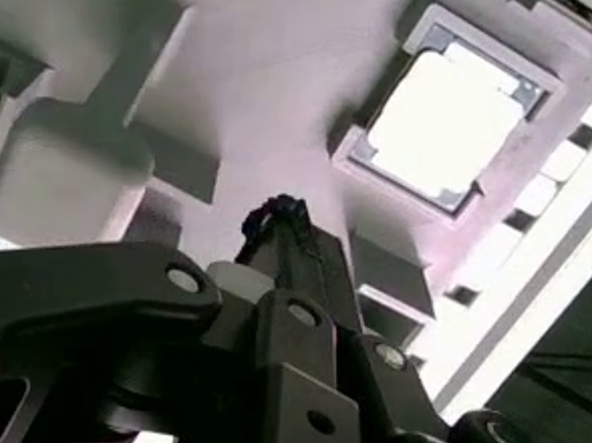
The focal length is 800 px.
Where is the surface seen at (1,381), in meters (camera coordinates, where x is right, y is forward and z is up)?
(-0.035, 0.090, -0.019)

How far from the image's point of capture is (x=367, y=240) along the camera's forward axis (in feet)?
1.064

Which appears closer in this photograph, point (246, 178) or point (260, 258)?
point (260, 258)

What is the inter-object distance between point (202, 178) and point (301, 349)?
0.184 meters

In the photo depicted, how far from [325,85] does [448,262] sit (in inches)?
3.57

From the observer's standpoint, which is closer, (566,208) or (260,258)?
(260,258)

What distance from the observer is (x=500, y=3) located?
286mm

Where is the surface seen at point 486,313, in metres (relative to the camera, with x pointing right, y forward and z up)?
(0.082, 0.349, -0.040)

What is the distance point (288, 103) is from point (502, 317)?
0.445ft

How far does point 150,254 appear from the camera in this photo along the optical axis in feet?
0.381

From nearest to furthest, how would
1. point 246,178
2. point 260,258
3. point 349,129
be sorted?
point 260,258
point 349,129
point 246,178

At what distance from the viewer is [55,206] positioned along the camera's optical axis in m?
0.162

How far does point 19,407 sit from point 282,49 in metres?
0.216

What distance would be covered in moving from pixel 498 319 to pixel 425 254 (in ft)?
0.165

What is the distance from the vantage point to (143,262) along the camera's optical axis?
113 millimetres

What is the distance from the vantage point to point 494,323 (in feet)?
1.156

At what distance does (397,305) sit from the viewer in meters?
0.293

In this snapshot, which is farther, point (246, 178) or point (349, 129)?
point (246, 178)

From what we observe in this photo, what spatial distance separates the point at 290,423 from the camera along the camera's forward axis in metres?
0.090

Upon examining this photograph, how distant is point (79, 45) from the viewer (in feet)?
0.947

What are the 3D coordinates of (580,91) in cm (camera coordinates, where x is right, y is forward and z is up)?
(10.2, 30.0, 4.6)

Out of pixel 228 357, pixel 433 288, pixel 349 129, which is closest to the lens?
pixel 228 357

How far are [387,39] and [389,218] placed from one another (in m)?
0.070
